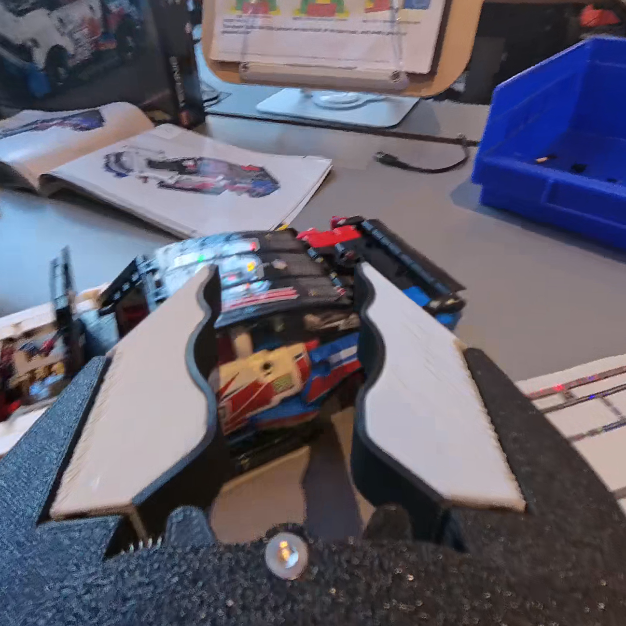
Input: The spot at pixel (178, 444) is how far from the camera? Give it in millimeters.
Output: roughly 70 millimeters
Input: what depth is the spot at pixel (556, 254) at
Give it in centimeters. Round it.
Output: roughly 33 centimeters
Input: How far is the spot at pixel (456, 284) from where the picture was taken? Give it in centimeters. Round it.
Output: roughly 22 centimeters
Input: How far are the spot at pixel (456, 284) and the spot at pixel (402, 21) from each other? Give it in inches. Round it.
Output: roughly 16 inches
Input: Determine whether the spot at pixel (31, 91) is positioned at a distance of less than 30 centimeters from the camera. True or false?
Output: false
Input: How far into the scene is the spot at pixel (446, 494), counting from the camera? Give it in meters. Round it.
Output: roughly 0.07 meters
